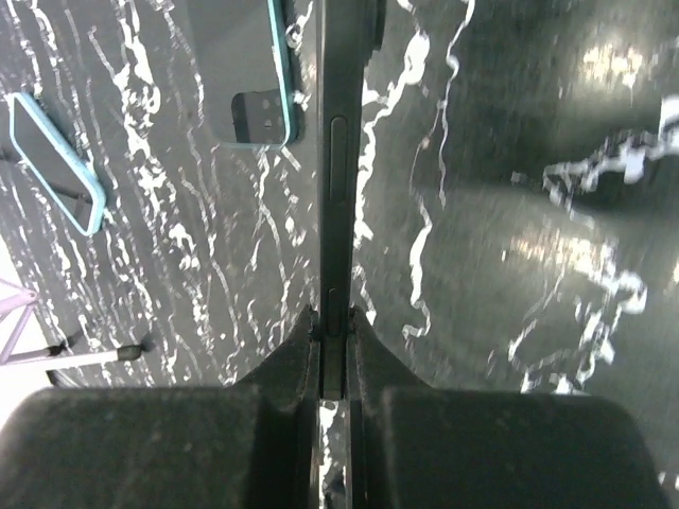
Operator: The point at (168, 207) — depth? Answer in inches. Round it.
Robot: 14 inches
Operator: how far away is the point at (597, 292) from the camera in this shot
Answer in inches. Round it.
Robot: 7 inches
Operator: How much farther off is the point at (175, 163) than the point at (555, 38)? Answer in inches. Round it.
Robot: 7 inches
Operator: What's farther from the viewpoint: the point at (89, 75) or the point at (430, 357)?
Robot: the point at (89, 75)
Operator: Where along the depth axis is the point at (462, 25), counting from the camera? Answer in inches. Round it.
Robot: 7 inches
Operator: How far apart are the point at (555, 38) and the point at (89, 75) in real space, point to point? Answer in inches. Round it.
Robot: 14 inches
